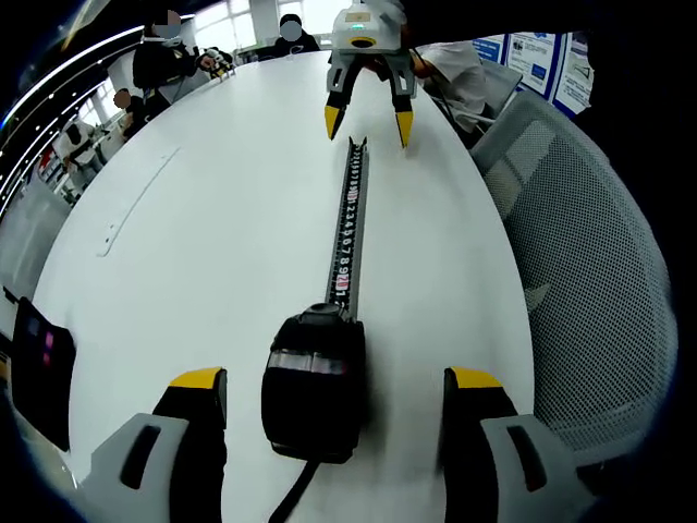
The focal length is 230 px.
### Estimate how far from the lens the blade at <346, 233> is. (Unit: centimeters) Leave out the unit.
21.6

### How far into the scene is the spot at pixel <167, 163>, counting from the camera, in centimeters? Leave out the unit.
35.5

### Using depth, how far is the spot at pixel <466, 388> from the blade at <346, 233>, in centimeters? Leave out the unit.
16.8

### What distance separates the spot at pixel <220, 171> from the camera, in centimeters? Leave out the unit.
30.4

